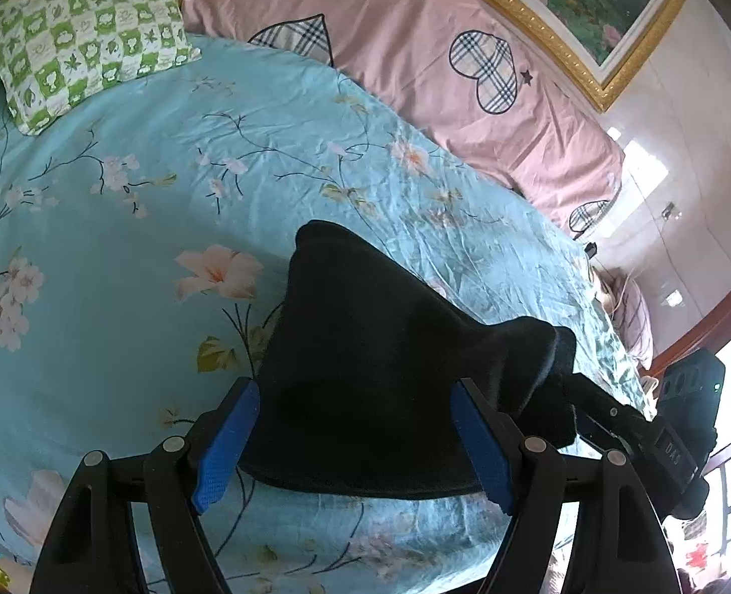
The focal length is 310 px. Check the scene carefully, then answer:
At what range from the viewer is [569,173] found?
67.6 cm

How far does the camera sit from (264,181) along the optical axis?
29.3 cm

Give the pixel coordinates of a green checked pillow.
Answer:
(85,37)

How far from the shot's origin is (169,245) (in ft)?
0.646

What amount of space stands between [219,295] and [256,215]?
0.319 ft

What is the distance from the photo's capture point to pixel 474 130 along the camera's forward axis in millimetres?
592

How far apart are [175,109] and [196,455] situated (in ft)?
1.318

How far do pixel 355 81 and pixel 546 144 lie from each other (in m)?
0.495

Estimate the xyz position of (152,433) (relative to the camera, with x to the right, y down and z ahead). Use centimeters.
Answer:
(-11.5, 7.4, 12.7)

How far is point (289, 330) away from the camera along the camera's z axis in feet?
0.513

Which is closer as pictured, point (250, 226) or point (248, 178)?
point (250, 226)

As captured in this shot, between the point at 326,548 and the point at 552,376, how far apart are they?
0.188m

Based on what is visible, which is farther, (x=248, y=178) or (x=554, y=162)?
(x=554, y=162)

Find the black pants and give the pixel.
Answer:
(371, 363)

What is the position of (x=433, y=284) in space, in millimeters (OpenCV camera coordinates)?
(76, -14, 342)

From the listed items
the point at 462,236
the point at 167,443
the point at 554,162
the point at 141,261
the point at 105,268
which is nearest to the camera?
the point at 167,443

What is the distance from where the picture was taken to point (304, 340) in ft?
0.500

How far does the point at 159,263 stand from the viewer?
18.5 centimetres

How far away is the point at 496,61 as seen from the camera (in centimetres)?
48.0
